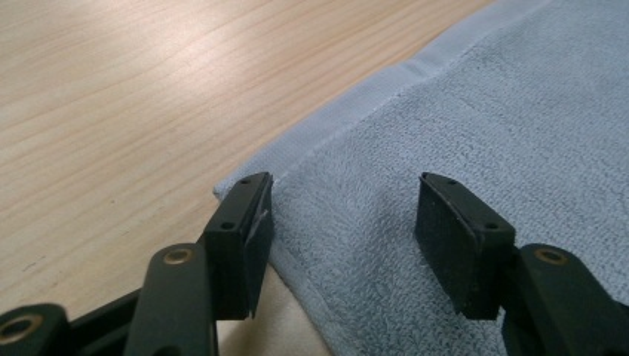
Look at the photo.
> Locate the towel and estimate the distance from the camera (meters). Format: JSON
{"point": [459, 111], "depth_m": 0.14}
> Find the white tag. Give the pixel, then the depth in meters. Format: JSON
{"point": null, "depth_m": null}
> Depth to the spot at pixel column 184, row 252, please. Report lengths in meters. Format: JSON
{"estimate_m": 0.07}
